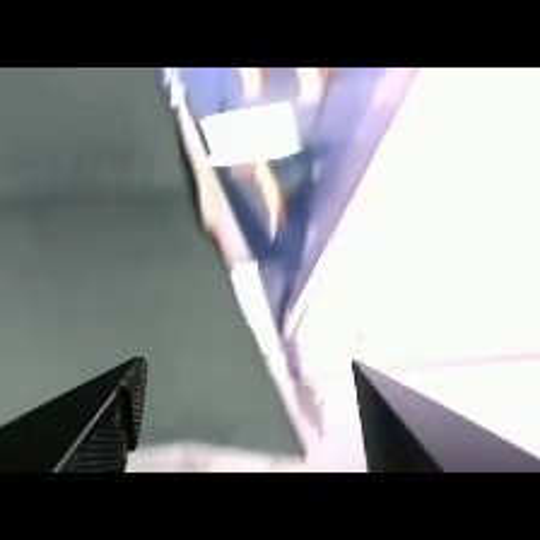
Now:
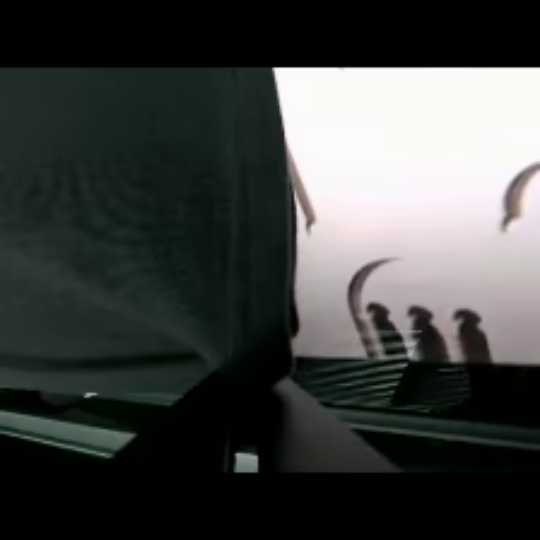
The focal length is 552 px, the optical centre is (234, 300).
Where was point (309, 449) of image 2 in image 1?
on the gripper
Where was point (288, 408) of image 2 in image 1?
on the gripper
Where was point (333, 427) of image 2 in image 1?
on the gripper
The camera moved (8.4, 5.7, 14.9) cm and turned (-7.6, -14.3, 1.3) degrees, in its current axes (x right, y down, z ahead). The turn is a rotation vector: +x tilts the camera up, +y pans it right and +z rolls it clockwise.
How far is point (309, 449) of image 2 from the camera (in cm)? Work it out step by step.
Match in image 1: it moves with the camera, so can't triangulate
Estimated depth ≈ 10.7 cm
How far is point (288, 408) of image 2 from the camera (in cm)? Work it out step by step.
Match in image 1: it moves with the camera, so can't triangulate
Estimated depth ≈ 12.6 cm
